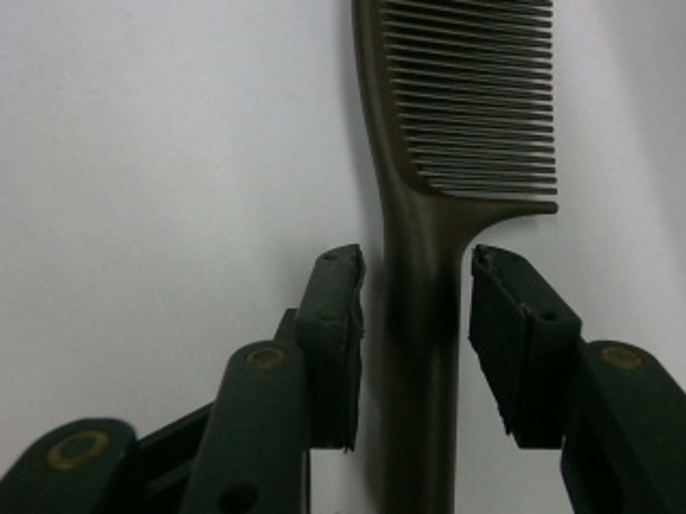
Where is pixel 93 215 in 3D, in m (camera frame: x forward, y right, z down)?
(0.114, -0.059, -0.010)

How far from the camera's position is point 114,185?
0.114m

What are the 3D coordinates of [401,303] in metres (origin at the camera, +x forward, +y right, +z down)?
(0.094, 0.012, 0.009)

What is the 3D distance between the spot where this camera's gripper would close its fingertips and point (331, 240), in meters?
0.024

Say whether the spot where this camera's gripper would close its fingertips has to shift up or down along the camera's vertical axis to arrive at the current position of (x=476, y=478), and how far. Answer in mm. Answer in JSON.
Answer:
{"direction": "down", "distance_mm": 55}

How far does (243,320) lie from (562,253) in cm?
8.6

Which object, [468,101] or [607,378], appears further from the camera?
[468,101]

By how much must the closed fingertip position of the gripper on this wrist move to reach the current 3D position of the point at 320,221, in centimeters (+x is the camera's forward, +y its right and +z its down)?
(0.7, -2.3, -1.5)

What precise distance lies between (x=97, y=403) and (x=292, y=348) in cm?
7.4

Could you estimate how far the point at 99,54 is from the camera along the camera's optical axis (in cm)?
11.2

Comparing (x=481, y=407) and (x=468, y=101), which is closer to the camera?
(x=468, y=101)

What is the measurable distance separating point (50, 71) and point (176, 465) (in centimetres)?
9.6

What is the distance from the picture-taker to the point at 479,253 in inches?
3.66

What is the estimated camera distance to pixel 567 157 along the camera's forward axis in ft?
0.396

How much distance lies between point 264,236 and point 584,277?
87 millimetres

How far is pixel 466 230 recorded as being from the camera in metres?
0.092

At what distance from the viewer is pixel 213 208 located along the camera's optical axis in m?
0.116

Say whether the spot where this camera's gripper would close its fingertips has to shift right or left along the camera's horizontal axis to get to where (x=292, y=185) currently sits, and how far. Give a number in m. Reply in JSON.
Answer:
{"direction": "left", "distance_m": 0.030}

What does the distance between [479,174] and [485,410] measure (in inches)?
2.64

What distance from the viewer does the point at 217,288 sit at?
11.8cm

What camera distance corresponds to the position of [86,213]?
11.4 cm

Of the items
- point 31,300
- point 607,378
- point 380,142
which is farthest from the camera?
point 31,300

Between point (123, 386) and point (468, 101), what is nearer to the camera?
point (468, 101)

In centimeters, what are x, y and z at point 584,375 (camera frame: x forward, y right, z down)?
(6.4, 3.5, 1.7)

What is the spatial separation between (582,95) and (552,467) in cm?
10.3

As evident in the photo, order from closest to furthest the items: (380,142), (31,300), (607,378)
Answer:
(607,378), (380,142), (31,300)

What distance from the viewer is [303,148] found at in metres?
0.116
